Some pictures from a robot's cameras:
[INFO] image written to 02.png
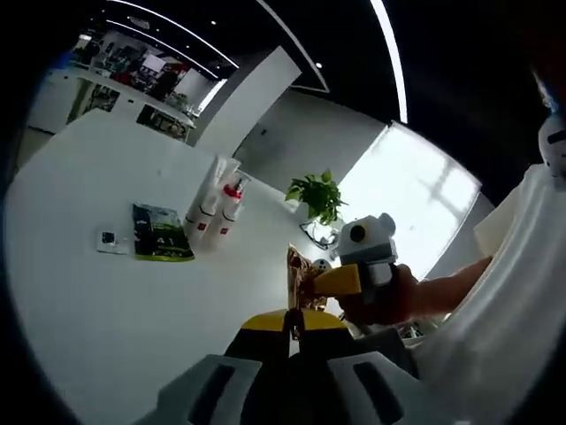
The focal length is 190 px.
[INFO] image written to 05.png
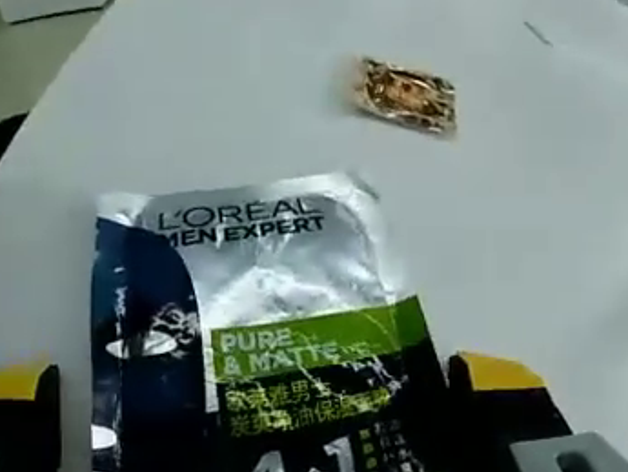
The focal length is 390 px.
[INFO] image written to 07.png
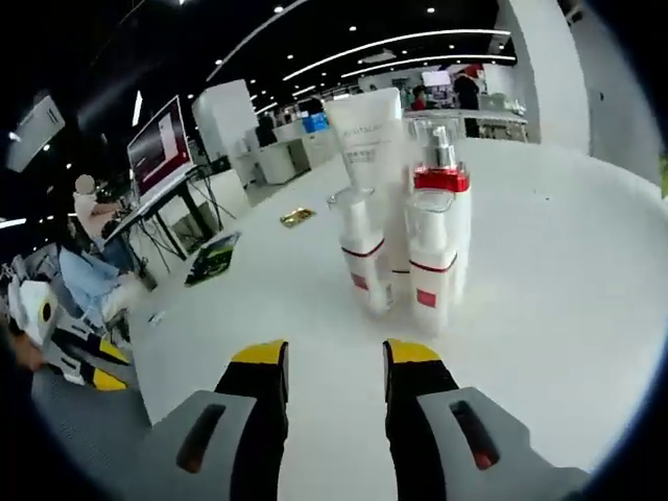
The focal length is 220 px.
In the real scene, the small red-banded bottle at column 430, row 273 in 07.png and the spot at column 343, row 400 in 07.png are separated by 0.12 m, point to point.
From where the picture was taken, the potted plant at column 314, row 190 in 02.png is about 1.13 m away.
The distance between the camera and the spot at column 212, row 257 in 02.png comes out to 0.36 m.
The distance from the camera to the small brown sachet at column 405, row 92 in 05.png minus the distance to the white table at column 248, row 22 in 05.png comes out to -0.04 m.
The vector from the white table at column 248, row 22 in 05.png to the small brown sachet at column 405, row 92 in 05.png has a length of 0.13 m.
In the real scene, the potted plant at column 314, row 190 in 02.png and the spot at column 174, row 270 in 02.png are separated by 0.97 m, point to point.
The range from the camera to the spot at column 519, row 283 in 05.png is 0.15 m.
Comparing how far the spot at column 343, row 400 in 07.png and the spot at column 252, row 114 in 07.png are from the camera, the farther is the spot at column 252, row 114 in 07.png.
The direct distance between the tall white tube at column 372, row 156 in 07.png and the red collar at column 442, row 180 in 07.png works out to 0.05 m.
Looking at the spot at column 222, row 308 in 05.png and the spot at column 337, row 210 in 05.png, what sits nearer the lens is the spot at column 222, row 308 in 05.png.
